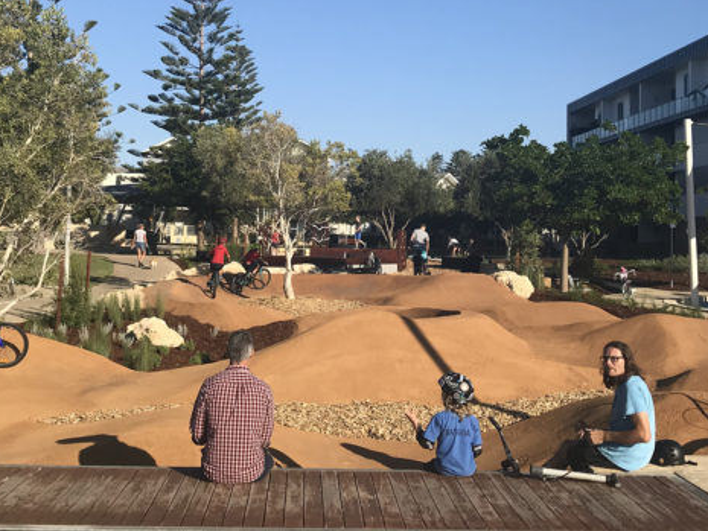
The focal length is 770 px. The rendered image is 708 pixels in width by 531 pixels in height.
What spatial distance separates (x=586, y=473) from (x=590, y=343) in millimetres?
11018

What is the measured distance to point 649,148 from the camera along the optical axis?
32470 mm

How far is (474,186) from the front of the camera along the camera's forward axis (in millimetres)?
67763

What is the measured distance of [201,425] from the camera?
6.06 meters

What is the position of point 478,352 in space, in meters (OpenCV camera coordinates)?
(2.32, 1.62, 14.63)

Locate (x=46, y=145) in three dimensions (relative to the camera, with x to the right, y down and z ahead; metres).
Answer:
(-6.63, -2.59, 16.38)

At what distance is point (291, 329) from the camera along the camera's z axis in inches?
729

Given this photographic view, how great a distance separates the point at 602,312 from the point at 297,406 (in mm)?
12436

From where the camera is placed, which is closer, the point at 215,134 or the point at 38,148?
the point at 38,148

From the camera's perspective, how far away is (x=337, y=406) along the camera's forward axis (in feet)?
40.0

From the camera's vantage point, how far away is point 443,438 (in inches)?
262

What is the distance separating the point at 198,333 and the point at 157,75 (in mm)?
42042

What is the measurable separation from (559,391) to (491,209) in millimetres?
44084

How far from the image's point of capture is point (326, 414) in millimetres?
11609

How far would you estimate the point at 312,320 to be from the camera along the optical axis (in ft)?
60.4

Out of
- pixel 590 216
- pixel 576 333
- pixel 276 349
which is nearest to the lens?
pixel 276 349

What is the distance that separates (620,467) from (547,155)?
2914 centimetres

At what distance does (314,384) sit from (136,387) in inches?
116

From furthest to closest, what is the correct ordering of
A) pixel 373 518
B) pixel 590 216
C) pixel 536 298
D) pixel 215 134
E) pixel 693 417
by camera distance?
1. pixel 215 134
2. pixel 590 216
3. pixel 536 298
4. pixel 693 417
5. pixel 373 518

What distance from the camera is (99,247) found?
5503 cm

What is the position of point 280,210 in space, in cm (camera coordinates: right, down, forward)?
(-244, -182, 2565)

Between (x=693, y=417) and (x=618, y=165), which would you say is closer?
(x=693, y=417)

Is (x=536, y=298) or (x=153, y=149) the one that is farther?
(x=153, y=149)
